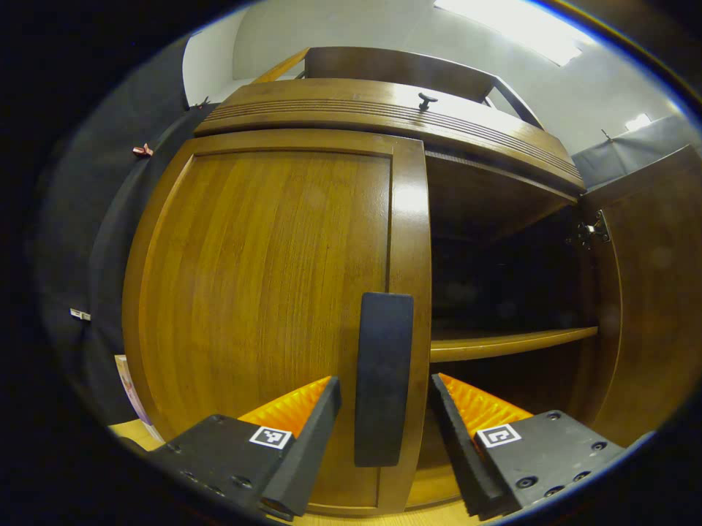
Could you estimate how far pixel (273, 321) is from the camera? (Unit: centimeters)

Approx. 15.7cm

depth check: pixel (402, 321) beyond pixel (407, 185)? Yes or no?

No

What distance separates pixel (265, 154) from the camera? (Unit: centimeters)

Approx. 19.5cm

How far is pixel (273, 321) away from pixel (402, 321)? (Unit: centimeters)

Approx. 9.1cm

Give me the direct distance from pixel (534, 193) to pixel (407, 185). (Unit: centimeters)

Approx. 21.9cm

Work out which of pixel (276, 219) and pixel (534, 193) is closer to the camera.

Pixel (276, 219)

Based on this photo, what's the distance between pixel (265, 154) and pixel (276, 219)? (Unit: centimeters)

Approx. 8.6cm

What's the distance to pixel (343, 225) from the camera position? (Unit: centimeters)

Approx. 17.8cm

